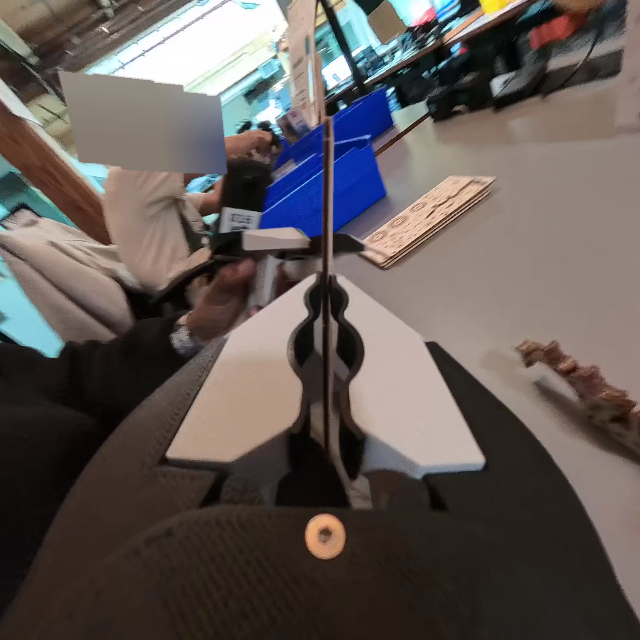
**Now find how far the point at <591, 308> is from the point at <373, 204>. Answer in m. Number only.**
0.434

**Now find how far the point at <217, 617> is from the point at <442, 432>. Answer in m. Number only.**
0.048

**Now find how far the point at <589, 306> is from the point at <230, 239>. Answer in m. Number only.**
0.266

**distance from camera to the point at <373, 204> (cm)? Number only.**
60.0

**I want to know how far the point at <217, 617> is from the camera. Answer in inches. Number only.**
1.8

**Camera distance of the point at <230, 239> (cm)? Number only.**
26.2

